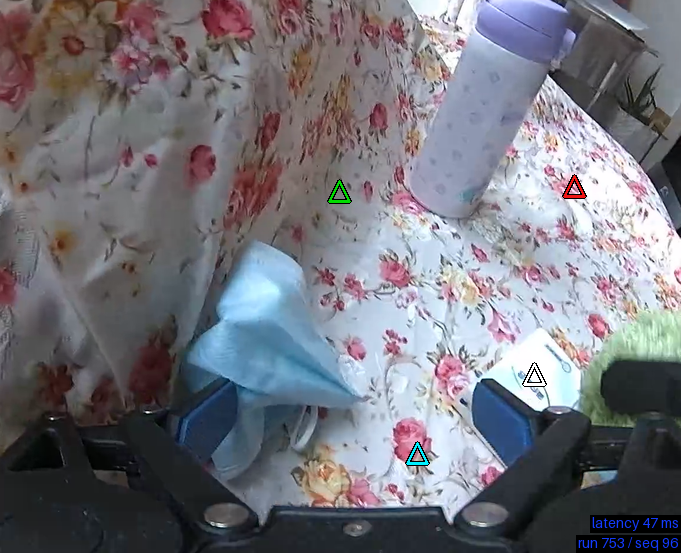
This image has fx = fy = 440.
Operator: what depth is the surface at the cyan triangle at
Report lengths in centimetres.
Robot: 20.9 centimeters
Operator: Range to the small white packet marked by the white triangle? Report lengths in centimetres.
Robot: 22.5 centimeters
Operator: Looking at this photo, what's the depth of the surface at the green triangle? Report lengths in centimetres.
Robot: 29.4 centimeters
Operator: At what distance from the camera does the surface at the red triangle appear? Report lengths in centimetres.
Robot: 44.1 centimeters
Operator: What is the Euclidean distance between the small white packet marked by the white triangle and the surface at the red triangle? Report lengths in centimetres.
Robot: 31.0 centimeters
